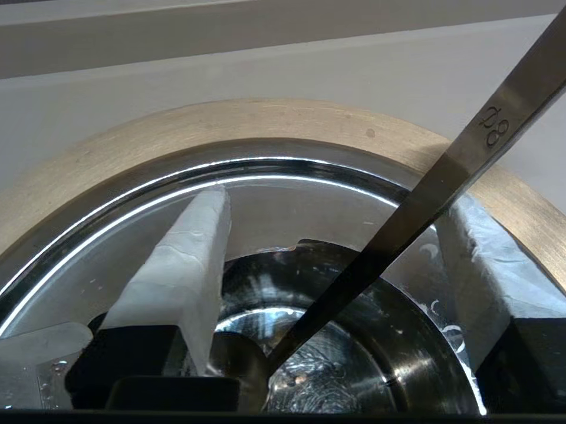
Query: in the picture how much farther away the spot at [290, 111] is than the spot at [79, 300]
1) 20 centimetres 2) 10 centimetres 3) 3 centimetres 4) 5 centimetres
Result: 4
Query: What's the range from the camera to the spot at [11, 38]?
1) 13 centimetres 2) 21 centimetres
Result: 2
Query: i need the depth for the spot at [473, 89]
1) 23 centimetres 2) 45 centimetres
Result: 1
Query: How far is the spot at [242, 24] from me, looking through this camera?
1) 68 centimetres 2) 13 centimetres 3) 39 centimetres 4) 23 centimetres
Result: 4
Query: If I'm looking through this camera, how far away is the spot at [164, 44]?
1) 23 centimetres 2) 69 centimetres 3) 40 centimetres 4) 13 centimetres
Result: 1
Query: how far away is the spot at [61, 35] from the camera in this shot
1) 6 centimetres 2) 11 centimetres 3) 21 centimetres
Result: 3
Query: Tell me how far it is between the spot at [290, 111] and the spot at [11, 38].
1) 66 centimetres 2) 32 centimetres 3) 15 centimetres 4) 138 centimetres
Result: 3
